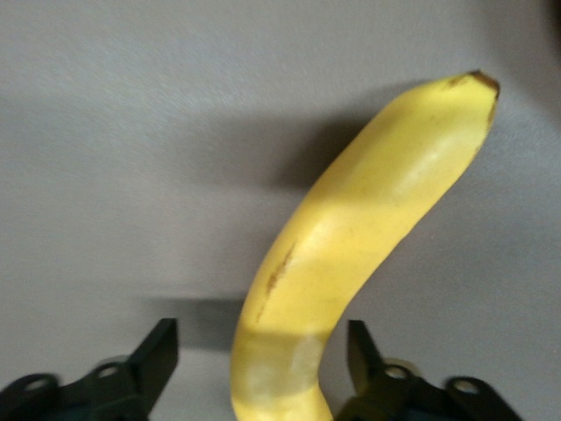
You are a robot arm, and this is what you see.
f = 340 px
1. Could you estimate how far the banana is from the fingertips of the gripper?
Approximately 0.111 meters
